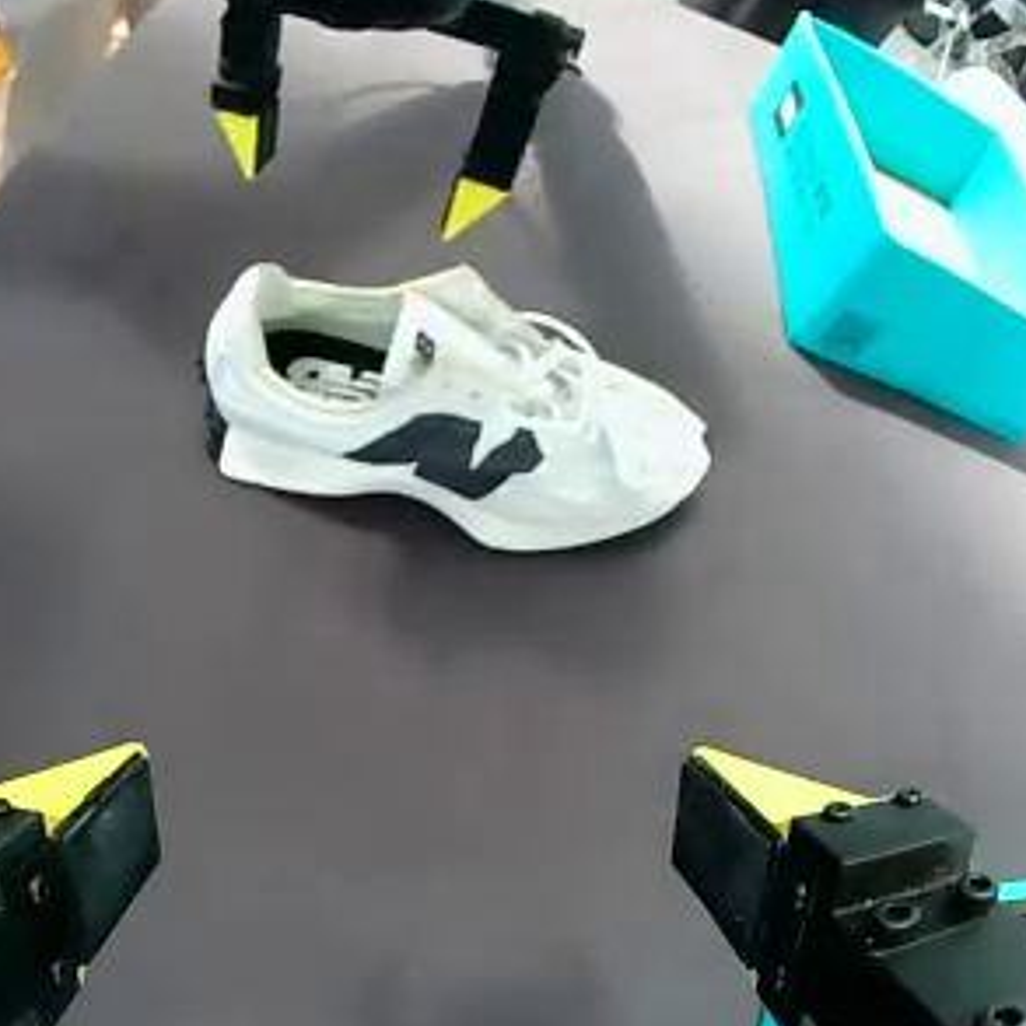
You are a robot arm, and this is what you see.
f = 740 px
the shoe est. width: 12 centimeters.
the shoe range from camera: 34 centimeters.
